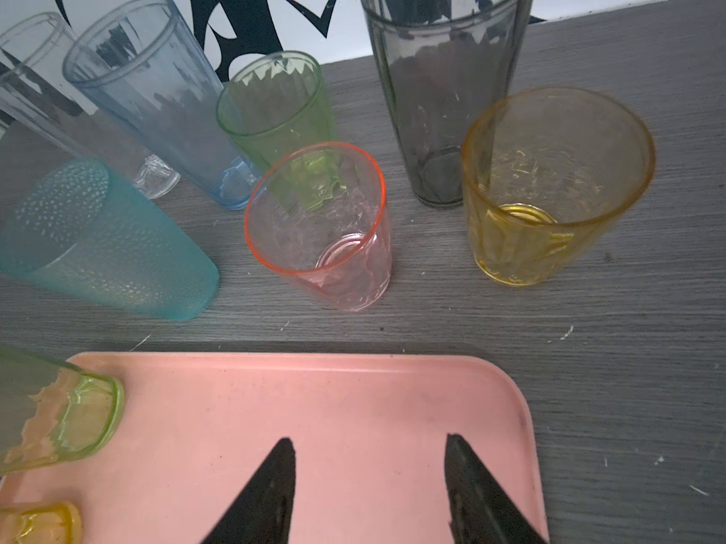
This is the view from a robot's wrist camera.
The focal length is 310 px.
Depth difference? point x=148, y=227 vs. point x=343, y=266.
Estimated 48 millimetres.
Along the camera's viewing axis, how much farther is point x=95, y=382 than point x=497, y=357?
Around 40 millimetres, I think.
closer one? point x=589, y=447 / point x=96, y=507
Point x=589, y=447 is nearer.
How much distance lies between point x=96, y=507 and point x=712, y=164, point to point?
I'd say 503 millimetres.
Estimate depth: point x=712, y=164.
The camera is 214 millimetres from point x=712, y=164.
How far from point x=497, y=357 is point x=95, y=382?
Around 298 millimetres.
